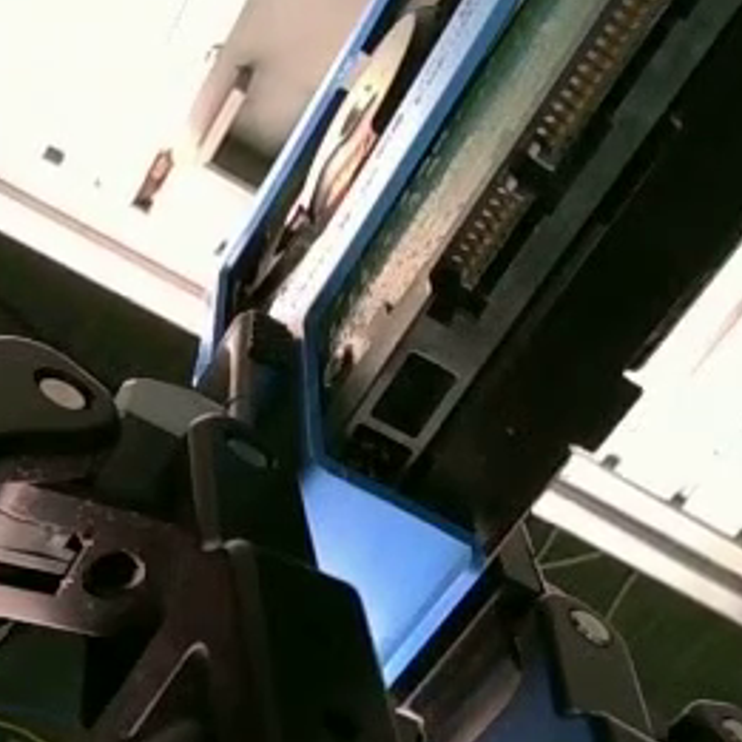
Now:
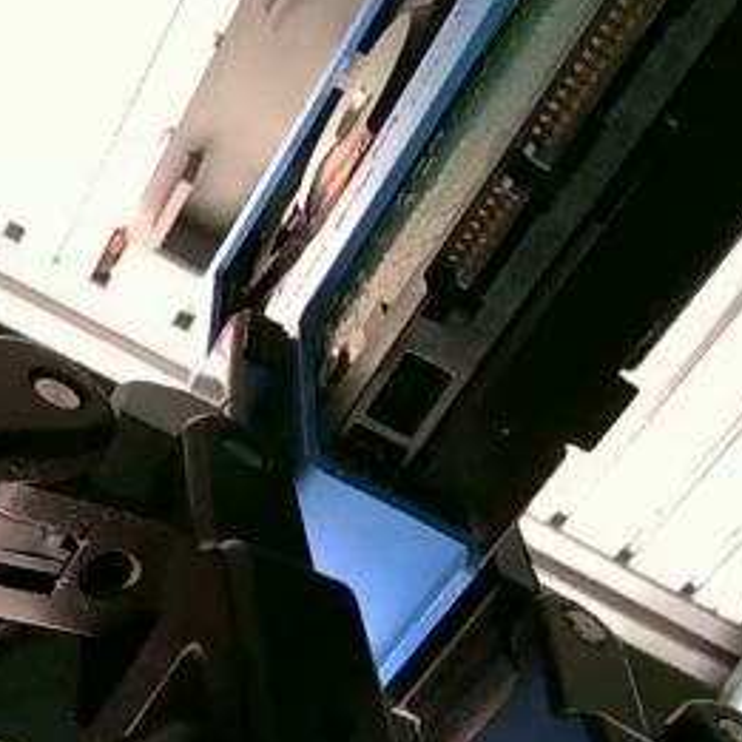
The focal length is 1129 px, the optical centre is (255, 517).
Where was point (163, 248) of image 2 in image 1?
[213, 164]
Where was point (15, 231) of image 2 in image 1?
[54, 156]
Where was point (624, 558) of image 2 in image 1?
[678, 502]
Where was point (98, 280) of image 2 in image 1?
[140, 206]
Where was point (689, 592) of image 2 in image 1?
out of view
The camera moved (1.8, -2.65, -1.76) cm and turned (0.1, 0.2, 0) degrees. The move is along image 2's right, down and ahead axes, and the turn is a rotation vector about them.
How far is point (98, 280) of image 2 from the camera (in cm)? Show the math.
In image 1: (140, 206)
Lens distortion: small
Without the rotation = (140, 206) rotated by (-0.1, -0.2, 0) degrees = (136, 208)
Shift in y = 208 - 280 = -72 px
Pixels from centre = 208 - 517 = -309 px
Depth = (focal length · move down - pixels from centre · move ahead) / shift = (1129 · (-2.65) - (-309) · (-1.76)) / (-72) = (-2991.85 - 543.84) / (-72) = -3535.69 / (-72) = 49.1 cm
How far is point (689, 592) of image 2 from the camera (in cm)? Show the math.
In image 1: out of view, so can't triangulate
Depth by eye ≈ 55.4 cm
